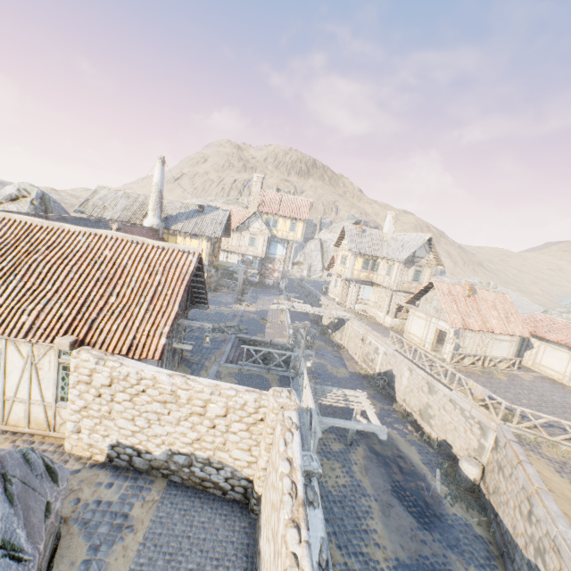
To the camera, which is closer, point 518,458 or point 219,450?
point 219,450

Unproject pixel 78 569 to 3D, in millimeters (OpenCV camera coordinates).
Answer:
(-4039, 5533, 5559)

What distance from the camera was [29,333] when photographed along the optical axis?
806 cm

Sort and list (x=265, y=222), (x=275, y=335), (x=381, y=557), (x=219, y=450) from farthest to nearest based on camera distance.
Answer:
(x=265, y=222), (x=275, y=335), (x=381, y=557), (x=219, y=450)

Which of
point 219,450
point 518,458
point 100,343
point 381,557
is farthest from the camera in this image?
point 518,458

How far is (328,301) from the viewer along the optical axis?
37.2m

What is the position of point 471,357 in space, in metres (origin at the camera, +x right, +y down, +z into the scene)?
(14.13, 5.46, 21.69)

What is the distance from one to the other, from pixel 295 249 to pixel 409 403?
60275 mm

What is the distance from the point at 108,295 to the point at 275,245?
1235 inches

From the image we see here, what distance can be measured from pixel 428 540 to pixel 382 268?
79.9ft

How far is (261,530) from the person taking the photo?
6078 millimetres

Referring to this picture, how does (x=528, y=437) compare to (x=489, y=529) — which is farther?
(x=528, y=437)

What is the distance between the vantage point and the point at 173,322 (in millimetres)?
8883

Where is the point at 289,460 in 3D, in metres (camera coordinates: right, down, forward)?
(0.08, 3.29, 5.36)

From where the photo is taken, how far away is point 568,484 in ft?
35.0

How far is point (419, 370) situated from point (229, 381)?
43.8 feet

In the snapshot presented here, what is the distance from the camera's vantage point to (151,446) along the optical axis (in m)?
7.76

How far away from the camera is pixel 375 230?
1355 inches

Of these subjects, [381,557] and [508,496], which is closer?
[381,557]

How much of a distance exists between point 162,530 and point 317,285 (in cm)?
4460

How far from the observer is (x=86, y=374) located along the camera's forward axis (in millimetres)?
7664

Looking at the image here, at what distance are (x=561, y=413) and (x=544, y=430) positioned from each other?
3.93m

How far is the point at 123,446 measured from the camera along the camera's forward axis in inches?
309
